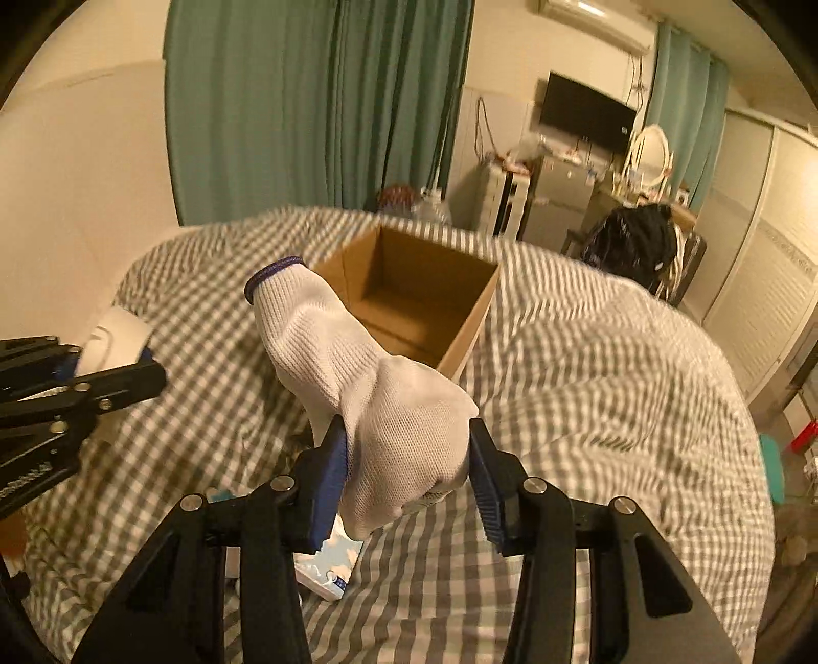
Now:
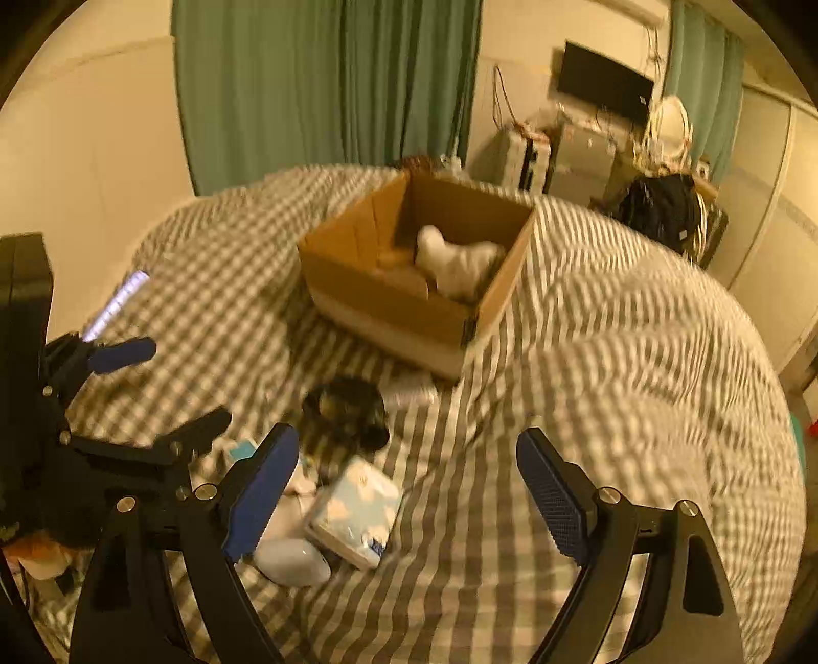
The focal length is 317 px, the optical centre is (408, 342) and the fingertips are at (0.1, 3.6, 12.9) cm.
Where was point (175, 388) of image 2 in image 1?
[160, 438]
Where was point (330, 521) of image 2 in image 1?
[299, 560]
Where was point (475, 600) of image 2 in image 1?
[414, 629]
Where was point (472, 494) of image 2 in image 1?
[421, 541]
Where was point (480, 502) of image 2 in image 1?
[426, 549]
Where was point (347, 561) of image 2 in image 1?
[315, 593]
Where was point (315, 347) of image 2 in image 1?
[288, 400]
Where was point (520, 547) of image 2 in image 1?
[454, 590]
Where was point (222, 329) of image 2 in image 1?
[202, 381]
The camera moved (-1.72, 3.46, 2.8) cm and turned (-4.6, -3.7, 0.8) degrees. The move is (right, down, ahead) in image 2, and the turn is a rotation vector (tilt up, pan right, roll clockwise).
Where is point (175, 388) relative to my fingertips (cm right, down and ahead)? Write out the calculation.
Same point in image 1: (160, 438)
Lens distortion: too large to triangulate
Depth ≈ 21.4 cm
Right of the camera ≈ -19.9 cm
Down from the camera ≈ 3.9 cm
From the fingertips = (right, down, depth) - fingertips = (-19.9, 3.9, 21.4) - (0.1, 3.6, 12.9) = (-20.0, 0.3, 8.5) cm
Between the fingers? no
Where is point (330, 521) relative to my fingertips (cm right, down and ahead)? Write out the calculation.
Same point in image 1: (299, 560)
Lens distortion: too large to triangulate
Depth ≈ 16.8 cm
Right of the camera ≈ -4.8 cm
Down from the camera ≈ 11.0 cm
From the fingertips = (right, down, depth) - fingertips = (-4.8, 11.0, 16.8) - (0.1, 3.6, 12.9) = (-4.9, 7.4, 3.9) cm
Between the fingers? no
